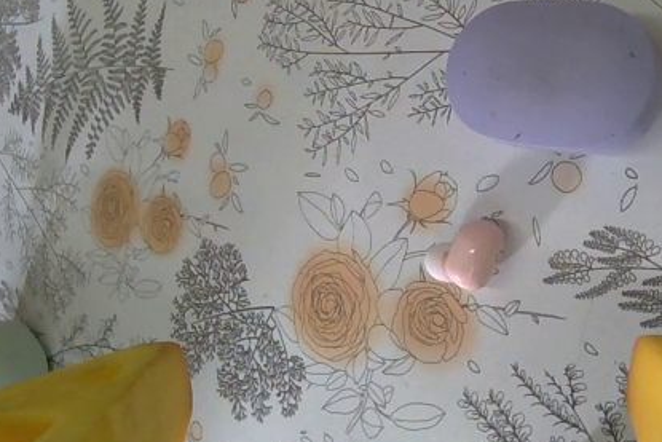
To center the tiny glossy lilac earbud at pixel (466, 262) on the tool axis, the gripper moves 2 centimeters right and 4 centimeters down.
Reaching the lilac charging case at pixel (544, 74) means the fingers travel 4 centimeters right, 2 centimeters up and 9 centimeters forward.
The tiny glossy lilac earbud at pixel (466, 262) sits 9 centimeters from the gripper's fingertips.
